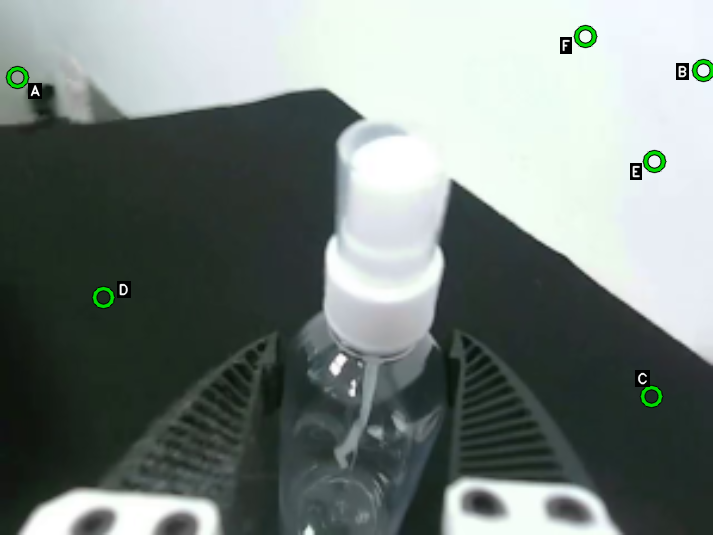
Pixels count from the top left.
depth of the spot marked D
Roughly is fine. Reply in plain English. The camera is 25 cm from the spot marked D.
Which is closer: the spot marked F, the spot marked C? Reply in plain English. That would be the spot marked C.
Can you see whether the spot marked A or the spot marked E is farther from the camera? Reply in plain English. Looks like the spot marked A.
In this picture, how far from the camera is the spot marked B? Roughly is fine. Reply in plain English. Maybe 27 cm.
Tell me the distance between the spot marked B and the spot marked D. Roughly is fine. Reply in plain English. Straight line: 34 cm.
